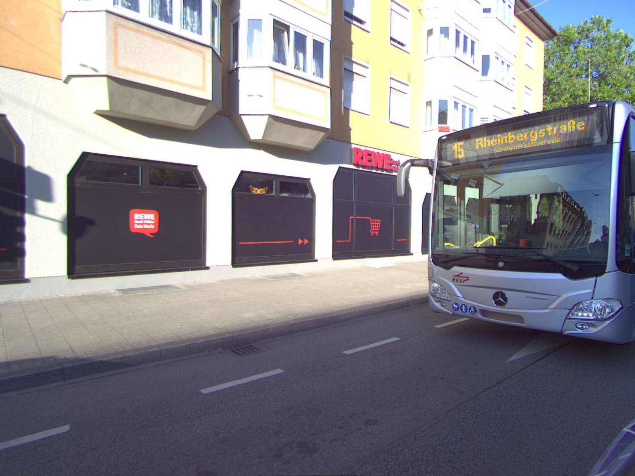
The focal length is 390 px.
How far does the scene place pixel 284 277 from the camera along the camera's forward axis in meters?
10.4

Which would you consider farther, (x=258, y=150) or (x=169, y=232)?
(x=258, y=150)

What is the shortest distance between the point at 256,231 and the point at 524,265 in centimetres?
738

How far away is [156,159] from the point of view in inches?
353

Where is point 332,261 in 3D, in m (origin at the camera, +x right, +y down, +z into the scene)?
(0.48, 0.74, 12.70)

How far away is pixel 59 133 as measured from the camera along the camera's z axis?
7.63 metres

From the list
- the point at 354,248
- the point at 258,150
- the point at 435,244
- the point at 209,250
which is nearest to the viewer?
the point at 435,244

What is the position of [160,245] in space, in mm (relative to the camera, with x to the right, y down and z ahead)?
(-3598, 161, 9080)

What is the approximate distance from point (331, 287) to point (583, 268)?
5.36 meters

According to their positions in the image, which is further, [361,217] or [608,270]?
[361,217]

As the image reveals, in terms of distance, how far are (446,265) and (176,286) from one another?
5842 mm

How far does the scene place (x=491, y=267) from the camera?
16.9 ft

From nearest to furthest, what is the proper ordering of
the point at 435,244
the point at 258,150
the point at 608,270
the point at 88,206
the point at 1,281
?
the point at 608,270 < the point at 435,244 < the point at 1,281 < the point at 88,206 < the point at 258,150

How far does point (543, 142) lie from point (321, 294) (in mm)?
4751

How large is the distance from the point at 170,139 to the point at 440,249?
659 cm

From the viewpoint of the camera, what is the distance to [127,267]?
8618 millimetres

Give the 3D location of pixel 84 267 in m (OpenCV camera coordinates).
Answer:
(-4.75, 0.57, 8.06)

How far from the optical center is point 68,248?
788 centimetres

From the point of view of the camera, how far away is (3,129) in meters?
7.10

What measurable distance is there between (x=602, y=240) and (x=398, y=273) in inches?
283

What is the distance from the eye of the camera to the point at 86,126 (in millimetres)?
7932

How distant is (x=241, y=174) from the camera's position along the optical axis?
1043 cm

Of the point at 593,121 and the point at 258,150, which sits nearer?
the point at 593,121
